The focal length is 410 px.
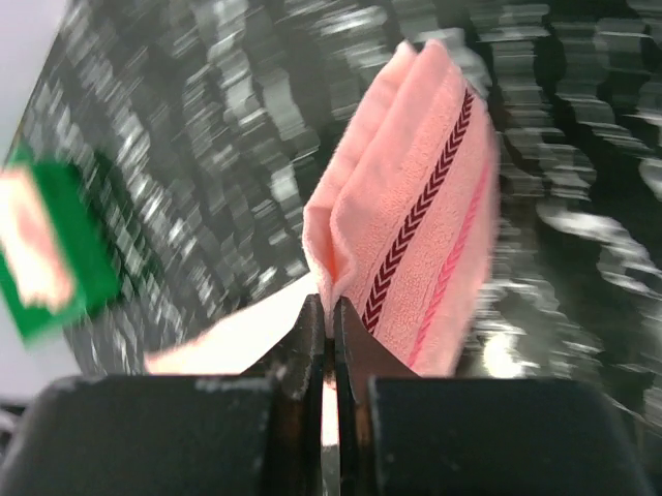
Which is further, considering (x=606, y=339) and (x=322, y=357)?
(x=606, y=339)

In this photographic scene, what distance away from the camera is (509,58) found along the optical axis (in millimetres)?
248

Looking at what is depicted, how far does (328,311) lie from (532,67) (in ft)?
0.699

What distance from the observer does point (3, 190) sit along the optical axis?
21.90 inches

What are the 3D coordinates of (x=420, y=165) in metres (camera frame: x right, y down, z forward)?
(0.039, -0.040, 0.186)

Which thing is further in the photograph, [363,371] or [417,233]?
[417,233]

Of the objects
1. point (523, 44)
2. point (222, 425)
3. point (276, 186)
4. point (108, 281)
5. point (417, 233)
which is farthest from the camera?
point (108, 281)

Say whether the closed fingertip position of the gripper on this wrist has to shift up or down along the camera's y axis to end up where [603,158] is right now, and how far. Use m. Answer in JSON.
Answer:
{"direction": "up", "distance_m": 0.074}

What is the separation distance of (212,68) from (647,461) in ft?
1.553

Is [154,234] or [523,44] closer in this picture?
[523,44]

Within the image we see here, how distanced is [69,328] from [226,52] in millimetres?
686

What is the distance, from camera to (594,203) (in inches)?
9.48

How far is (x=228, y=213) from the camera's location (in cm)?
43.6

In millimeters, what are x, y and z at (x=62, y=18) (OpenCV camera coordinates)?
(-363, -312, 533)

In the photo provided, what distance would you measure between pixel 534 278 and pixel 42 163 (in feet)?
2.126

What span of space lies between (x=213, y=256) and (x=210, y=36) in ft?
0.754

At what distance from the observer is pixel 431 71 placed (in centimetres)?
19.4

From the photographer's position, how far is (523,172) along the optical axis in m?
0.259

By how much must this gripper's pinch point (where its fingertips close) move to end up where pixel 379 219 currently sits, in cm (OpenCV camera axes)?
(2.0, -3.3, 1.9)

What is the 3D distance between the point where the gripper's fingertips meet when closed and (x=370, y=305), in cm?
2.0

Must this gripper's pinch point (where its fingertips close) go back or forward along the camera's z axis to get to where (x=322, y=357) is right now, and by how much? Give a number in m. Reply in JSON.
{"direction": "back", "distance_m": 0.059}

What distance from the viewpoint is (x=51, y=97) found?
608 millimetres

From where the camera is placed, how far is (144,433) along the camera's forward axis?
32 millimetres

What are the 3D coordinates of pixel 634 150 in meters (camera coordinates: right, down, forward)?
(0.167, -0.057, 0.224)

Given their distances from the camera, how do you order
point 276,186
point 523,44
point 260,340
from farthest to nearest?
point 260,340, point 276,186, point 523,44

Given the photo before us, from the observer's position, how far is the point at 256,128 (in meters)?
0.384

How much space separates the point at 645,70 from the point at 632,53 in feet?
0.039
